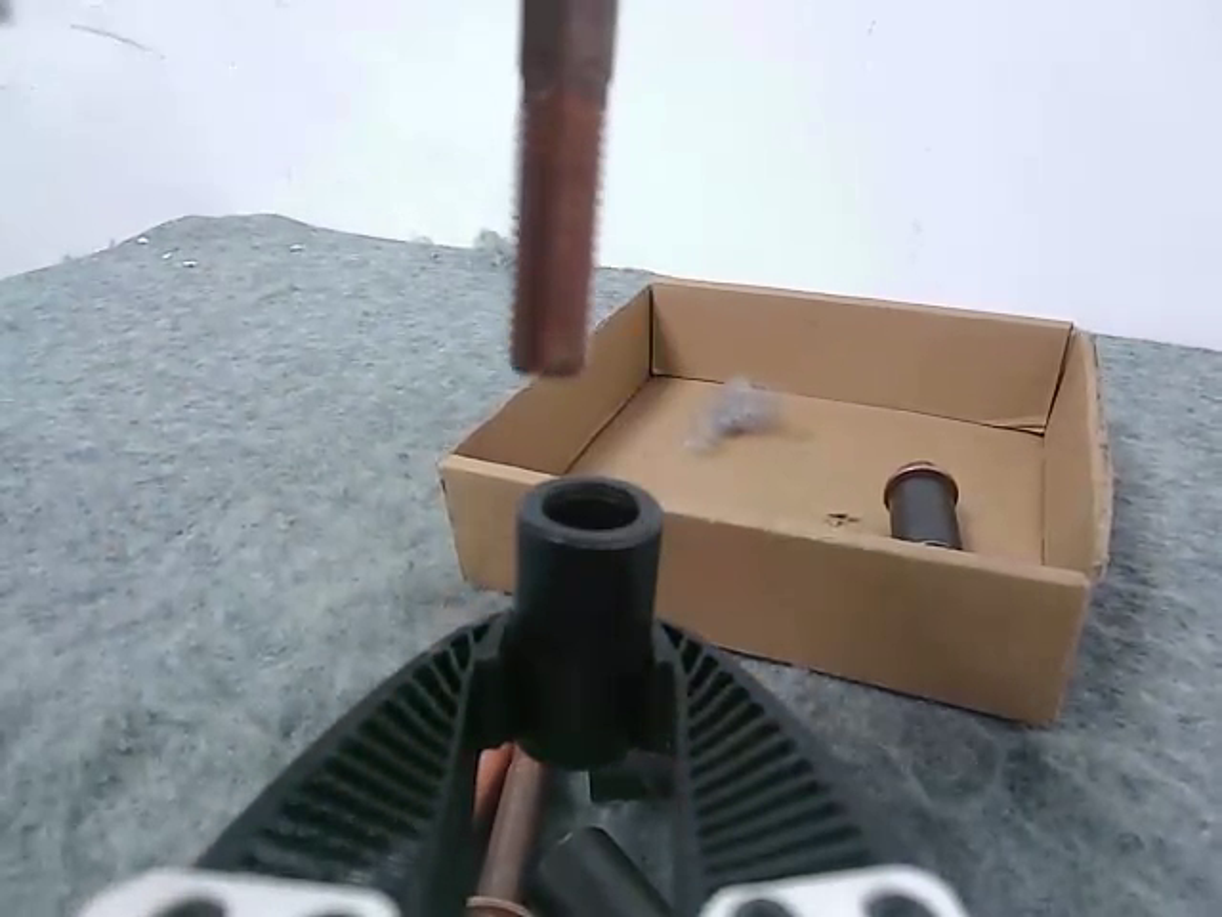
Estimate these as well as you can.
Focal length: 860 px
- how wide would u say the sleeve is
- roughly 0.019 m
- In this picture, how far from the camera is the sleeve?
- roughly 0.107 m
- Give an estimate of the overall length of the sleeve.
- roughly 0.039 m
